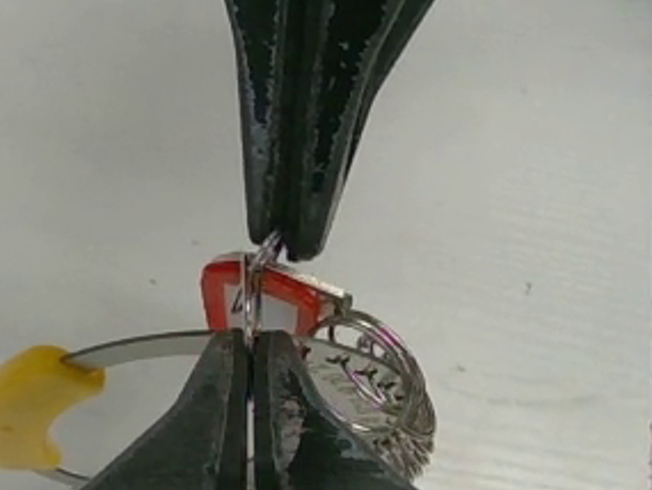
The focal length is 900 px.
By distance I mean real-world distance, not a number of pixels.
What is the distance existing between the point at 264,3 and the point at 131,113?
0.755 feet

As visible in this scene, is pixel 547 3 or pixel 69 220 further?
pixel 547 3

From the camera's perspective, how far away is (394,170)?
1.088ft

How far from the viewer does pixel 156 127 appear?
33.1cm

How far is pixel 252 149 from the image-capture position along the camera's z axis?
0.130 meters

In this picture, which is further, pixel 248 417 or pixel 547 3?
pixel 547 3

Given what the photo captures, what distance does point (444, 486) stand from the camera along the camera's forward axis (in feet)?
0.927

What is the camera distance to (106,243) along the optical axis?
1.012ft

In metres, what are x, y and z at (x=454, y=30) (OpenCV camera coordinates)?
(0.051, -0.086, 0.363)

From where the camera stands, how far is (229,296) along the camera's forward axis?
15.2cm

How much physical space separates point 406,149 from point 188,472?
259 millimetres

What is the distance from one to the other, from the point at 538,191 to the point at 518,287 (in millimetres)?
40

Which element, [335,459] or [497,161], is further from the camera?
[497,161]

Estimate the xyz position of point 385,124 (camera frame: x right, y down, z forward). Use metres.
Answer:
(0.022, -0.046, 0.340)

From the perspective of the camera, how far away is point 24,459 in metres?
0.196

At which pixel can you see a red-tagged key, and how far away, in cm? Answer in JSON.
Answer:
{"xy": [257, 291], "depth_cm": 14.8}

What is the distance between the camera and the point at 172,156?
326mm

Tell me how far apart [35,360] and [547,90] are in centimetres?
25.1
